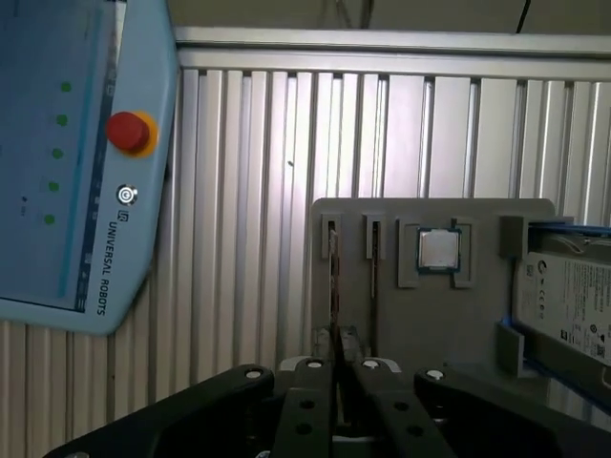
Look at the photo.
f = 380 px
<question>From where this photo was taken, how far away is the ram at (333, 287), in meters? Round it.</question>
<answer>0.32m</answer>
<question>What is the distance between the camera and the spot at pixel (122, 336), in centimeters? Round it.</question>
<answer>35cm</answer>
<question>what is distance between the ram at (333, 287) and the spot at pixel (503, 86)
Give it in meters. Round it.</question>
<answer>0.23m</answer>
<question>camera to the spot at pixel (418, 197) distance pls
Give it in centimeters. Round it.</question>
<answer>33cm</answer>
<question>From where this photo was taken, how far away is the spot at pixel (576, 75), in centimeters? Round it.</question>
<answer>32cm</answer>
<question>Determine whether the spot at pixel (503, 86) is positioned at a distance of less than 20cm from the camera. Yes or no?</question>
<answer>No</answer>
